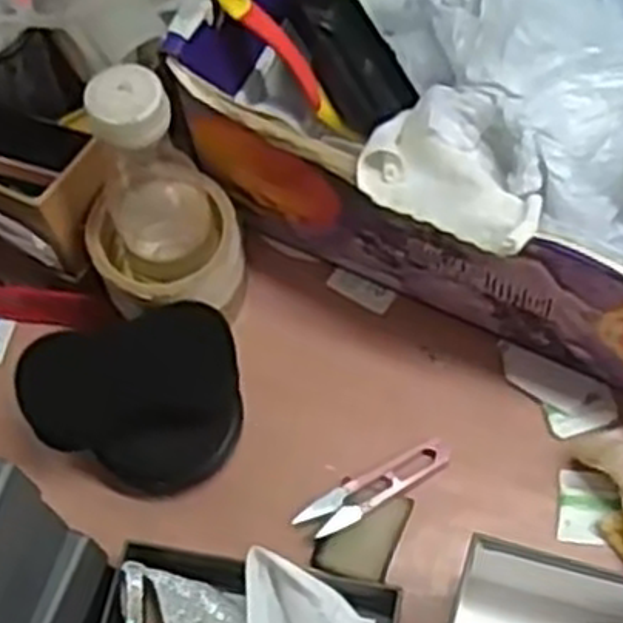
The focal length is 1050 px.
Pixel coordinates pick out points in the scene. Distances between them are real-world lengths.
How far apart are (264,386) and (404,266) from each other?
118 mm

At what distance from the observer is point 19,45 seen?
704 mm

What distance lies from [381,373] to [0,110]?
0.306 m

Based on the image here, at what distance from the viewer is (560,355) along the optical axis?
64.3 centimetres

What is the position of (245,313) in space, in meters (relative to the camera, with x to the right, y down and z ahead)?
(-0.042, 0.003, 0.697)

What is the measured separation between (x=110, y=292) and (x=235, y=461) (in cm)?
12.9

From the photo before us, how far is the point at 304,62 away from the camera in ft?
2.110

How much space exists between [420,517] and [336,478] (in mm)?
57

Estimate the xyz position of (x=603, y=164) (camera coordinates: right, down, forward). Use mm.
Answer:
(159, -78, 580)

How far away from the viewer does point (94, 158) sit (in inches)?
24.93

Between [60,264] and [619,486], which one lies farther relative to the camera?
[60,264]

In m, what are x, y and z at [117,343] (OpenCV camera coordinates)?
(-0.114, 0.020, 0.630)

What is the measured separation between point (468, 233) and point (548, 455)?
6.64 inches

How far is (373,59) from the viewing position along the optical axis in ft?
2.262

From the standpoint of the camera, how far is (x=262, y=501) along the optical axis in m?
0.638

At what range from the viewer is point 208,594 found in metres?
0.564

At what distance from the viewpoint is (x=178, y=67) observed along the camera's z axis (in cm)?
60.1

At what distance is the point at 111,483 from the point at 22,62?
275mm

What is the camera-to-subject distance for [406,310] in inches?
27.46
